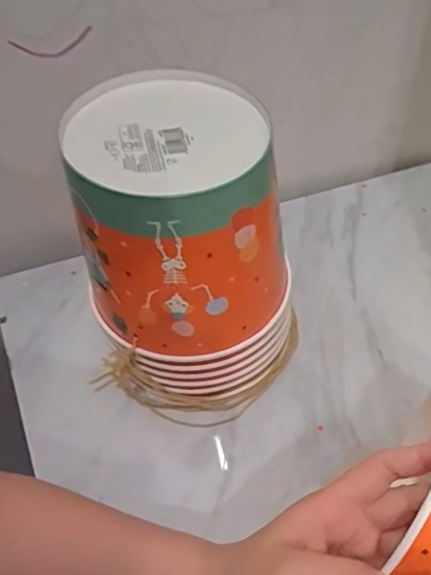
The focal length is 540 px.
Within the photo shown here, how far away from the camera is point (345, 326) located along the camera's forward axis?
50.3 centimetres

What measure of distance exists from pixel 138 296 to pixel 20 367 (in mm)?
186

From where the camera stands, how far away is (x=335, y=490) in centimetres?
26.9

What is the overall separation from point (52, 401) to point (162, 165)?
231 millimetres

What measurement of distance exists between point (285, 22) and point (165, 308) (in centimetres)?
27.0

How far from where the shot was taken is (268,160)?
362 mm

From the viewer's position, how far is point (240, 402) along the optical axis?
1.507ft

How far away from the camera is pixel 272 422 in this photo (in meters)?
0.441

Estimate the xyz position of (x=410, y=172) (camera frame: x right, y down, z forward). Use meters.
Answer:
(0.229, -0.127, 0.638)

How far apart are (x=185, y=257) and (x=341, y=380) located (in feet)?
0.637

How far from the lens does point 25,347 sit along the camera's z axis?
0.525 m

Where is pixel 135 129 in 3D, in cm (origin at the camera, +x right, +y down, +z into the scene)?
(-4.6, -9.5, 39.3)

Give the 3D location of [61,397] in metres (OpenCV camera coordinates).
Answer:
(-0.129, 0.100, 0.482)

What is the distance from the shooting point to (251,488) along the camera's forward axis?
1.330 feet

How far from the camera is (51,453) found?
44.7 cm

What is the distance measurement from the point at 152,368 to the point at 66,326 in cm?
13.3

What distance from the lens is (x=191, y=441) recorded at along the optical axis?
441 millimetres
